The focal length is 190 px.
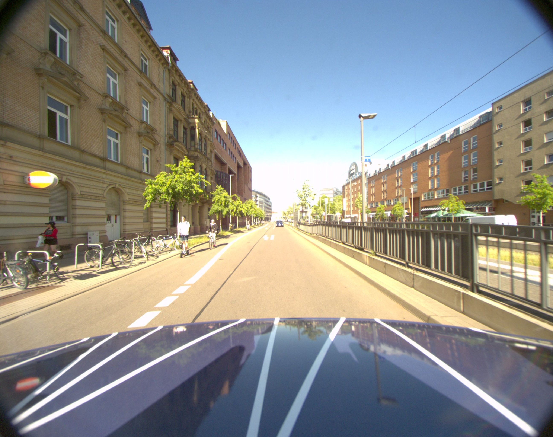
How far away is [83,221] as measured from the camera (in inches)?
402

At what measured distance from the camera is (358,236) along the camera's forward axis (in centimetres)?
671

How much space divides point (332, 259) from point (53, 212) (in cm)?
1302

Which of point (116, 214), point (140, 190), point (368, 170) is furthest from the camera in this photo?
point (368, 170)

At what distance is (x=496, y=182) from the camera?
29917 millimetres

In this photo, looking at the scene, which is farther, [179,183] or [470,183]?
[470,183]

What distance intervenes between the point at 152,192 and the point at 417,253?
14.2 metres

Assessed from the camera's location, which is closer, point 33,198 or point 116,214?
point 33,198

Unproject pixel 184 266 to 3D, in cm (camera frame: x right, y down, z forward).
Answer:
(-374, 185, 782)

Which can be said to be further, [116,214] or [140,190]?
[140,190]

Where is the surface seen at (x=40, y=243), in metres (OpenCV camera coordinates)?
(-9.12, 0.88, 7.47)

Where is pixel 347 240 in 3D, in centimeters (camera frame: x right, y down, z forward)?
(278, 79, 776)

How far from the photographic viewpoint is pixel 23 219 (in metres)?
7.82

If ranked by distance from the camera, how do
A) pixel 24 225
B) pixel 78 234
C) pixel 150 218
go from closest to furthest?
pixel 24 225 → pixel 78 234 → pixel 150 218

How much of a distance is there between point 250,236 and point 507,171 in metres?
38.5

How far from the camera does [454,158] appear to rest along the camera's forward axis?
37.9 m

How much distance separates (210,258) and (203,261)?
0.64 m

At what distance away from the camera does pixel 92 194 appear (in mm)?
10727

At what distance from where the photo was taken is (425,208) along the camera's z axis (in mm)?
45819

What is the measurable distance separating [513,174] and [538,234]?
2742cm

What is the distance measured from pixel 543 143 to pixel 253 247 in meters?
39.0

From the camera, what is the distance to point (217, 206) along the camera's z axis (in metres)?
22.4

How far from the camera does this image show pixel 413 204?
4216cm
